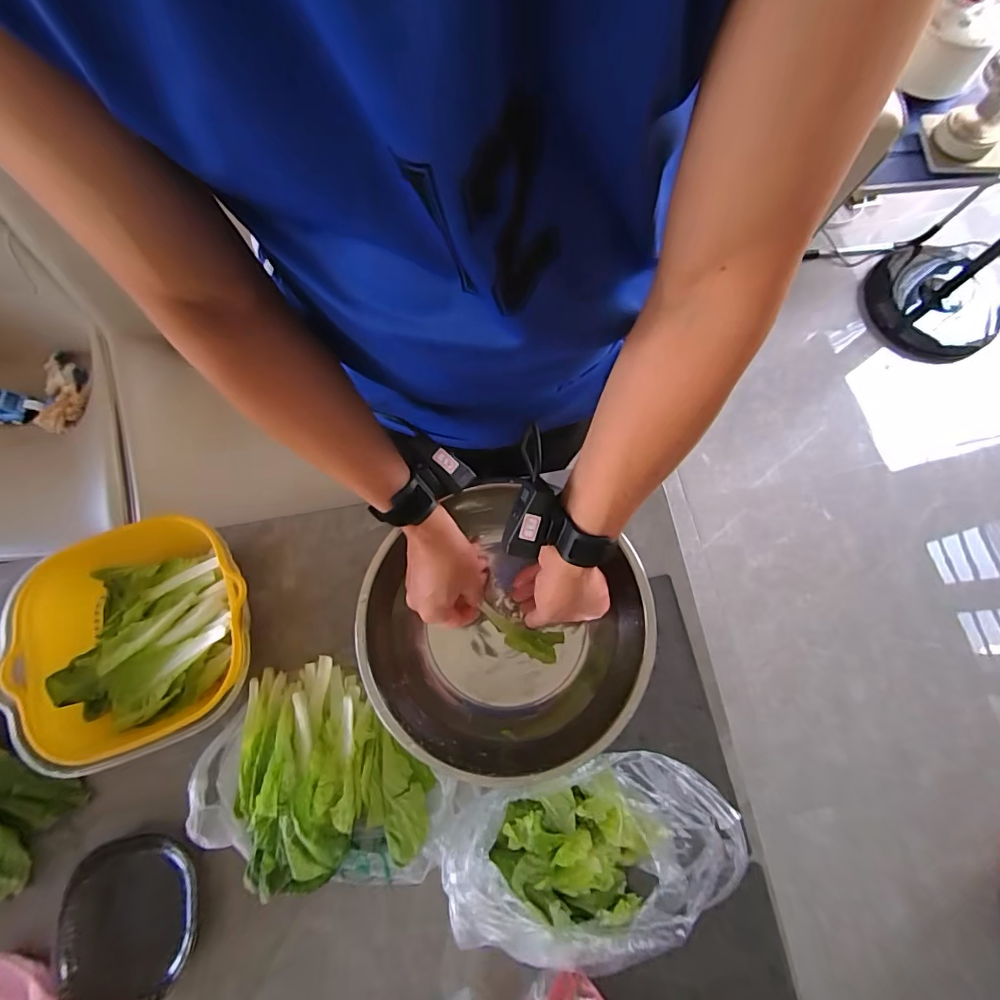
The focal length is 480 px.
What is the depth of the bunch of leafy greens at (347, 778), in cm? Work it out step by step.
Edge pixels: (321, 656), (321, 886)
Physical size ≈ 24.0 cm
Size in the image = 886 - 656 = 230 px
Depth = focal length * physical size / size in the image = 480 * 24.0 / 230 = 50.1 cm
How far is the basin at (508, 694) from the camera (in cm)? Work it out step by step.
Edge pixels: (505, 481), (505, 785)
Physical size ≈ 33.7 cm
Size in the image = 785 - 481 = 304 px
Depth = focal length * physical size / size in the image = 480 * 33.7 / 304 = 53.2 cm
